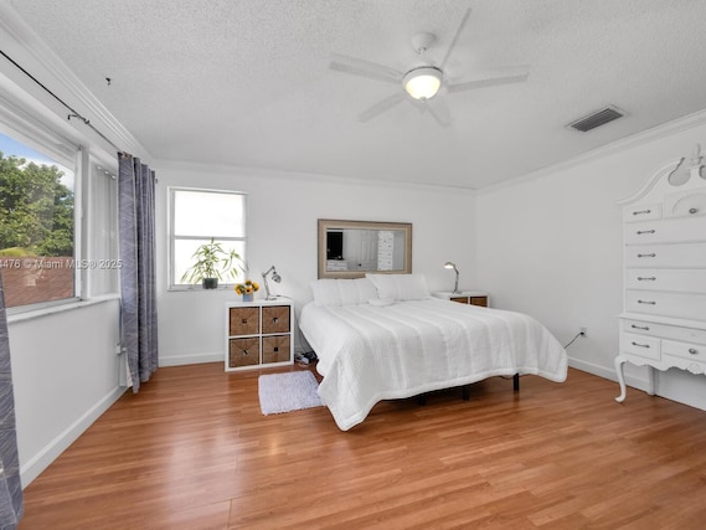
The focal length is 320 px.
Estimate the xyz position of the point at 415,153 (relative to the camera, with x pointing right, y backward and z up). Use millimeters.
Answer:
(684, -3471, 1219)

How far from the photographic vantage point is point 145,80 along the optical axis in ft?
6.96

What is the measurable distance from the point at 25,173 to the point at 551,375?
409cm

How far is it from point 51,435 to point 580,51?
12.5 feet

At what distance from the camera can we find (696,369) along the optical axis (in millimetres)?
2191

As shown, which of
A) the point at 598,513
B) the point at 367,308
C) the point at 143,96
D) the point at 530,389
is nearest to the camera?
the point at 598,513

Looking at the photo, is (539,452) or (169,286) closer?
(539,452)

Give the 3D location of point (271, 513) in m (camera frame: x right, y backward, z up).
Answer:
(-0.38, -1.52, -1.17)

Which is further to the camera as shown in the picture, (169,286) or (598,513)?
(169,286)

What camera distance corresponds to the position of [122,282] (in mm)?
2895

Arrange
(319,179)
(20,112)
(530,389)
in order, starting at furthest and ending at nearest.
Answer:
1. (319,179)
2. (530,389)
3. (20,112)

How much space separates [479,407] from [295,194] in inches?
127

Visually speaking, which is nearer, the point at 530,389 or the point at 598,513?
the point at 598,513

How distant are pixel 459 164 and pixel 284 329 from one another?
289 centimetres

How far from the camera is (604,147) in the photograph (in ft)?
10.4

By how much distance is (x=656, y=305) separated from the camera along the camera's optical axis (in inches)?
97.1

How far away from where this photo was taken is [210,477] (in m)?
1.79

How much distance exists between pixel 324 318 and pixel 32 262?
2.09 metres

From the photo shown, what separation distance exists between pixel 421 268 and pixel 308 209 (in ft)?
6.25

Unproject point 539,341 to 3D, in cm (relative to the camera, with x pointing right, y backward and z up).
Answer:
(167, -282, -69)

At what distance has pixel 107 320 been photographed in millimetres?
2731

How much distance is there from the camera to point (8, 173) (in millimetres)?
1806

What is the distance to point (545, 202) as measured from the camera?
3.94 meters
